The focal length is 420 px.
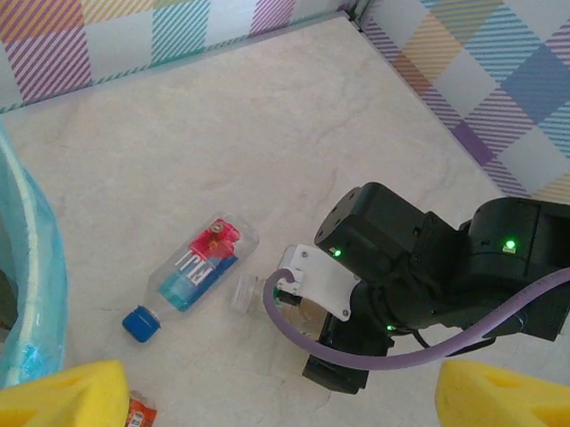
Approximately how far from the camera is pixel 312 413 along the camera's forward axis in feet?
1.444

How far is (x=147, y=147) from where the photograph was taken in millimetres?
523

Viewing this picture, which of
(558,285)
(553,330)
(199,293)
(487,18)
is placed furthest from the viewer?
(487,18)

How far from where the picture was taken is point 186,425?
1.308 ft

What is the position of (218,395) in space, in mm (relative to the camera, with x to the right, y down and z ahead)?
(-68, 186, 420)

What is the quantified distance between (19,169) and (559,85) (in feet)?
2.327

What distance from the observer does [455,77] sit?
0.741 m

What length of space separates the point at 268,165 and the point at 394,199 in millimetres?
289

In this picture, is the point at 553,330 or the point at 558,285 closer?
the point at 558,285

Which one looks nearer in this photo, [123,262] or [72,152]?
[123,262]

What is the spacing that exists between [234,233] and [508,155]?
0.537 m

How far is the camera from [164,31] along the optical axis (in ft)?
1.854

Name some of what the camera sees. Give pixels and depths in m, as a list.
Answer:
- red-and-blue bottle (201, 265): 0.418 m
- blue cap (141, 325): 0.389 m

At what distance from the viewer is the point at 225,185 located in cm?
53.3

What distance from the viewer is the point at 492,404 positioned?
7.0 centimetres

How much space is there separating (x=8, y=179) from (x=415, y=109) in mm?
662

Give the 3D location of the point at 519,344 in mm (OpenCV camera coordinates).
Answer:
(318, 177, 564)

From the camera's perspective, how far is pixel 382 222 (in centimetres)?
28.7
